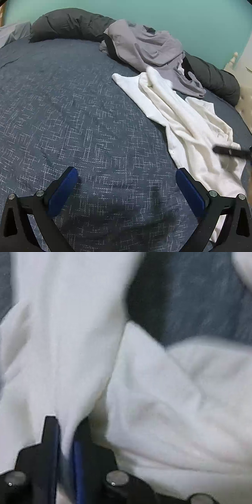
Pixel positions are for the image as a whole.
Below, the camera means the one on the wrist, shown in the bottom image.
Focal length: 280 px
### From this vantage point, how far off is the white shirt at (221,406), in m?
0.128 m or so.

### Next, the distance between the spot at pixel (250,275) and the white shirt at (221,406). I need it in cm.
It's about 9.6 cm.

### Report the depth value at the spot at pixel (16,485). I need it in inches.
It's about 2.8 in away.

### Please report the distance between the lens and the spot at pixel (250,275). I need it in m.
Approximately 0.164 m.

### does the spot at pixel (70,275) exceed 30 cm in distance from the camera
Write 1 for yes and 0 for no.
0

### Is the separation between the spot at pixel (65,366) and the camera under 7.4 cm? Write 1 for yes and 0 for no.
0

